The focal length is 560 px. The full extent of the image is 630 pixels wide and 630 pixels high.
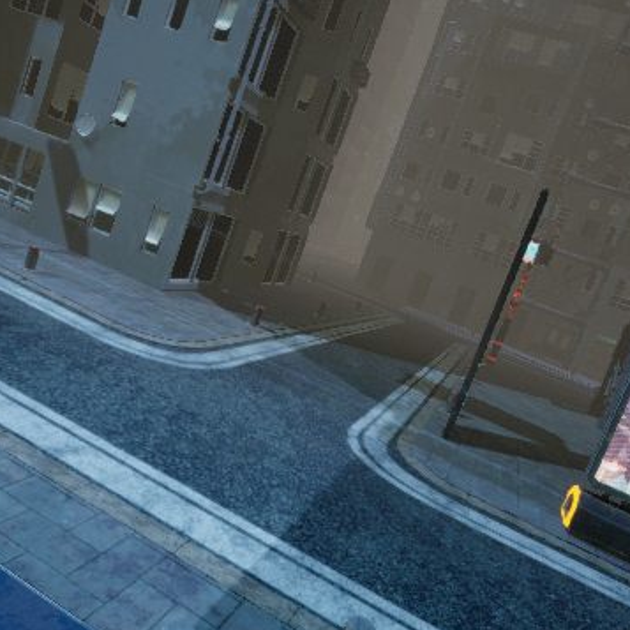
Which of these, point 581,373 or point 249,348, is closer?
point 249,348

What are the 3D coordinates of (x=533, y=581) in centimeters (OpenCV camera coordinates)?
(285, 345, 737)

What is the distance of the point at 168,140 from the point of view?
15.5 metres

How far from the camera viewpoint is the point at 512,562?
7680 millimetres

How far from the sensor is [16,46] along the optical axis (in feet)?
62.8

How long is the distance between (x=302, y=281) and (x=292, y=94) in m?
11.2

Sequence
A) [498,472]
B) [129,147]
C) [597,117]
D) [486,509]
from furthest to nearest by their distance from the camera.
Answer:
[597,117] > [129,147] > [498,472] > [486,509]

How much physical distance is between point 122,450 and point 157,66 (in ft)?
40.3

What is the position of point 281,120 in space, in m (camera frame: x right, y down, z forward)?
(-1.22, -7.24, 20.80)

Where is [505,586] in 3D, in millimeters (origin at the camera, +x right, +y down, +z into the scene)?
(2356, 3334, 6991)

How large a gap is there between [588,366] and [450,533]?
30.8m

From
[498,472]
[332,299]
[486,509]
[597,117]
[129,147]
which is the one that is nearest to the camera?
[486,509]

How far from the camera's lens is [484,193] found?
3494 cm

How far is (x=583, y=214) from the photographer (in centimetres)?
3441

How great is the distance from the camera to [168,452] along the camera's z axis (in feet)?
23.9

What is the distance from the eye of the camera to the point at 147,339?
447 inches

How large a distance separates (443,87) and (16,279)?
32462mm

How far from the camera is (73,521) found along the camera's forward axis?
5.42 meters

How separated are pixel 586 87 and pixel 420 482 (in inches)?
1322

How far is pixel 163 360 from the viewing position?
10.5 meters

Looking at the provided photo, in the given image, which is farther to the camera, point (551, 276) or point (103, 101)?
point (551, 276)

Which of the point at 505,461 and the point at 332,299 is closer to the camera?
the point at 505,461

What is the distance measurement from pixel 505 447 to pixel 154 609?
989 centimetres
